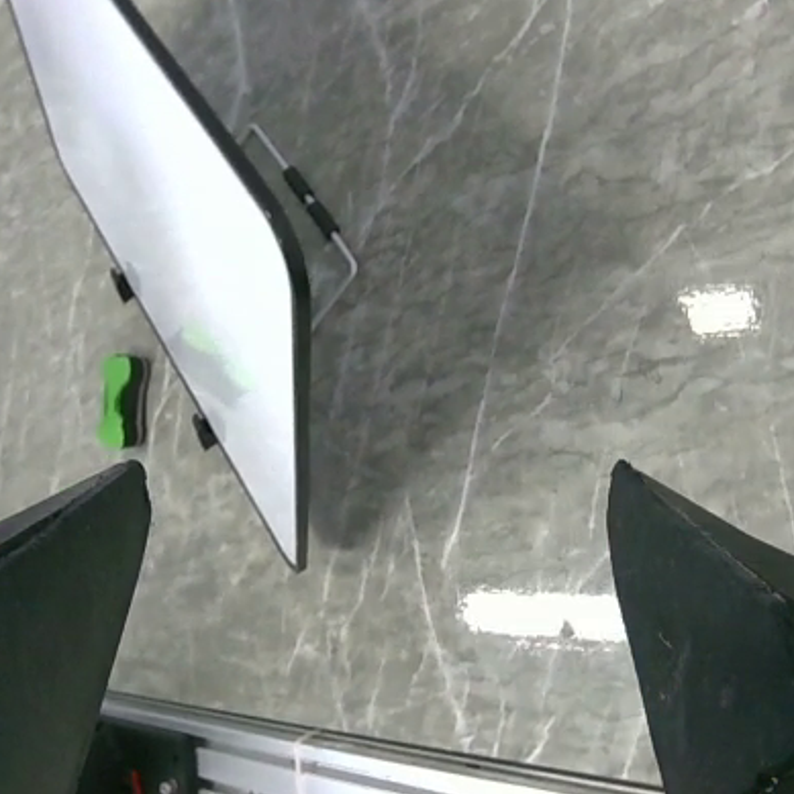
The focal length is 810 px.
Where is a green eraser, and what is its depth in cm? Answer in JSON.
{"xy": [125, 370], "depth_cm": 62.2}
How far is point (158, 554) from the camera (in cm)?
62.2
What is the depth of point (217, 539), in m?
0.579
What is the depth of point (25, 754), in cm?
10.3
